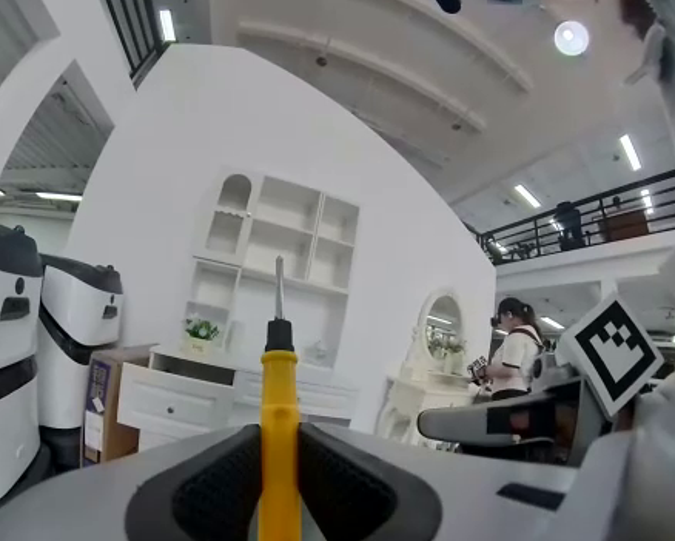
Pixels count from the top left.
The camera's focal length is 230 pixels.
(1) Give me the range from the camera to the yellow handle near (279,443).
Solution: ~0.09 m
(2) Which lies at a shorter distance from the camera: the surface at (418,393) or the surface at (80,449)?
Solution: The surface at (80,449)
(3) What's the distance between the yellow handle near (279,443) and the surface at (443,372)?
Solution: ~2.32 m
